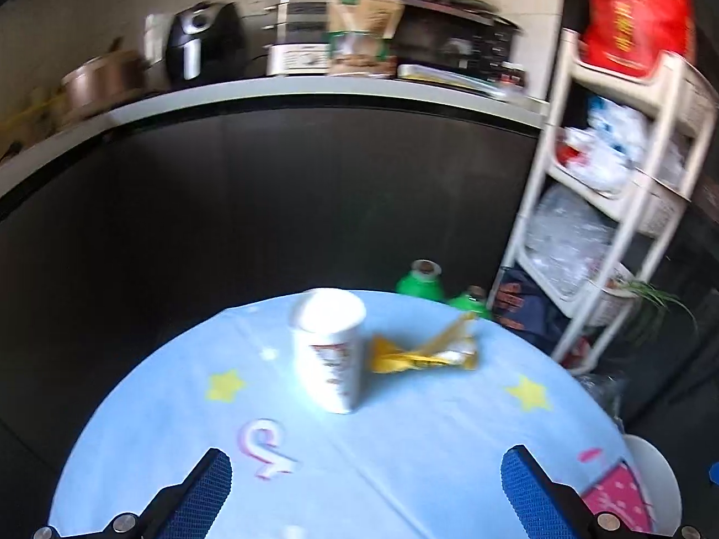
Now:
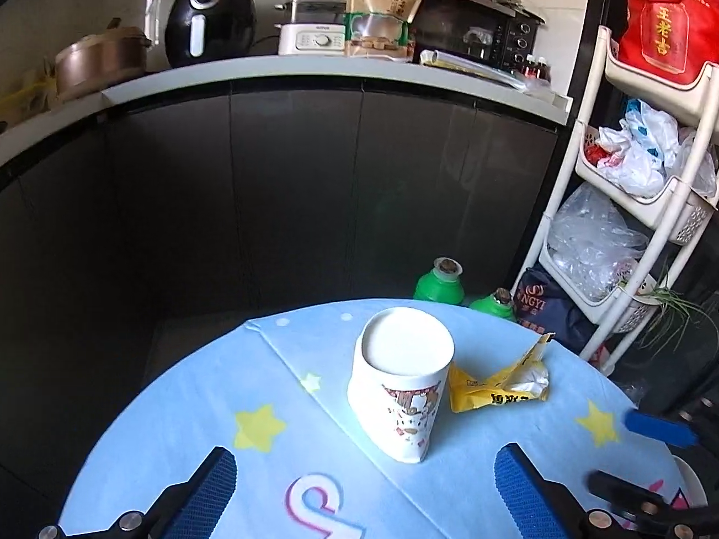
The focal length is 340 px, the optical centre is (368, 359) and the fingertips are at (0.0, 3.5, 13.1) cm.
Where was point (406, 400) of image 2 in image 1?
[323, 353]
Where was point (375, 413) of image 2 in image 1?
[312, 373]
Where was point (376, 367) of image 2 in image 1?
[299, 328]
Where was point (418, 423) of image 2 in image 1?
[339, 374]
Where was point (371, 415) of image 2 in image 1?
[307, 372]
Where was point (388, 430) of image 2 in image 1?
[318, 383]
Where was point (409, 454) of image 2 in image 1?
[339, 406]
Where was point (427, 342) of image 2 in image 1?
[342, 309]
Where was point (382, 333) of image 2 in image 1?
[311, 305]
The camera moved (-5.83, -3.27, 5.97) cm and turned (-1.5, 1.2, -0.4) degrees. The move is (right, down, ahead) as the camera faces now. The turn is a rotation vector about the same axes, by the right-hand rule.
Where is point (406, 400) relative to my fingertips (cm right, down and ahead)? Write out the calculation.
Match in image 1: (323, 353)
Lens distortion: small
With the camera's turn undone = (323, 353) rotated by (1.5, -1.2, 0.4) degrees = (316, 344)
Parallax in x = 316 − 406 = -90 px
Pixels from centre = 316 − 368 = -52 px
Depth = (focal length × move right − pixels from centre × move ahead) / parallax = (340 × (-5.83) − (-52) × 5.97) / (-90) = (-1982.2 − (-310.44)) / (-90) = -1671.76 / (-90) = 18.6 cm
Right of the camera = (x − centre x) × depth / focal length = (406 − 368) × 18.6 / 340 = 2.1 cm
Down from the camera = (y − centre y) × depth / focal length = (400 − 359) × 18.6 / 340 = 2.2 cm
From the fingertips = (right, down, depth) − fingertips = (2.1, 2.2, 18.6) − (0.0, 3.5, 13.1) = (2.1, -1.3, 5.5) cm
Would closing now pinch that exact spot? no
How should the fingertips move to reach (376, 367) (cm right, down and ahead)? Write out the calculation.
Match in image 1: (299, 328)
Lens distortion: small
With the camera's turn undone = (299, 328) rotated by (1.5, -1.2, 0.4) degrees = (292, 318)
Parallax in x = 292 − 376 = -84 px
Pixels from centre = 292 − 368 = -76 px
Depth = (focal length × move right − pixels from centre × move ahead) / parallax = (340 × (-5.83) − (-76) × 5.97) / (-84) = (-1982.2 − (-453.72)) / (-84) = -1528.48 / (-84) = 18.2 cm
Right of the camera = (x − centre x) × depth / focal length = (376 − 368) × 18.2 / 340 = 0.4 cm
Down from the camera = (y − centre y) × depth / focal length = (367 − 359) × 18.2 / 340 = 0.4 cm
From the fingertips = (right, down, depth) − fingertips = (0.4, 0.4, 18.2) − (0.0, 3.5, 13.1) = (0.4, -3.1, 5.1) cm
Would closing now pinch that exact spot? no
